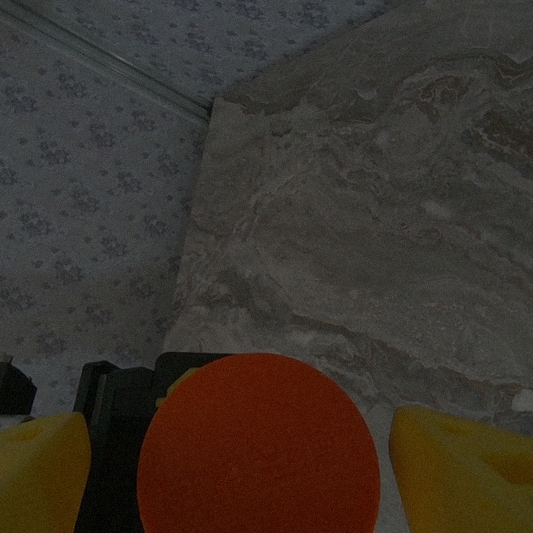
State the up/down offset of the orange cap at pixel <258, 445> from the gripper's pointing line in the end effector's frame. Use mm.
down: 4 millimetres
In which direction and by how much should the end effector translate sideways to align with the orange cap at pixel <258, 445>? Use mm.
right: 4 millimetres
